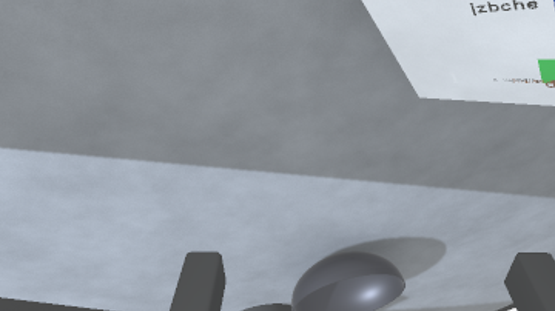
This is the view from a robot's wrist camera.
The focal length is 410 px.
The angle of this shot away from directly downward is 51°.
